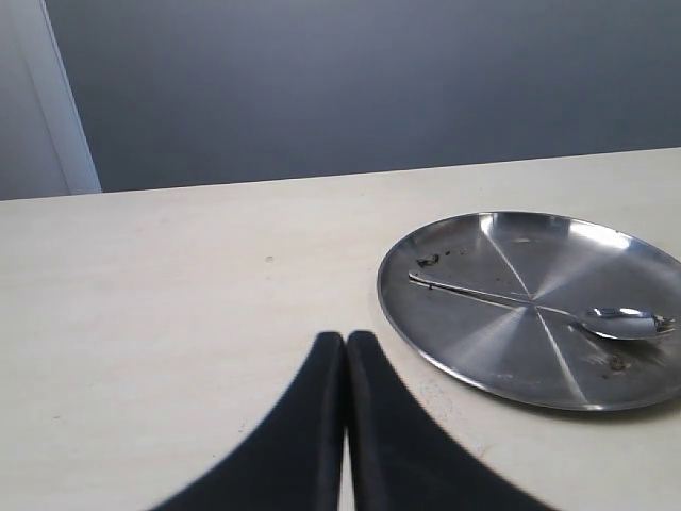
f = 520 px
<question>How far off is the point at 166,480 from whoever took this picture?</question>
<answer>The distance from the camera to the point at 166,480 is 12.4in.</answer>
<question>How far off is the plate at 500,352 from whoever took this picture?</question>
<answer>The distance from the camera to the plate at 500,352 is 15.3in.</answer>
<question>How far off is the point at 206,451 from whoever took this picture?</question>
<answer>The distance from the camera to the point at 206,451 is 13.0in.</answer>
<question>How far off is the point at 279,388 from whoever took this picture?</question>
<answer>The distance from the camera to the point at 279,388 is 14.4in.</answer>
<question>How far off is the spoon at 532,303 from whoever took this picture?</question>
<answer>The distance from the camera to the spoon at 532,303 is 17.2in.</answer>
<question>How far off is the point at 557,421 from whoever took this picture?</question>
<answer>The distance from the camera to the point at 557,421 is 13.3in.</answer>
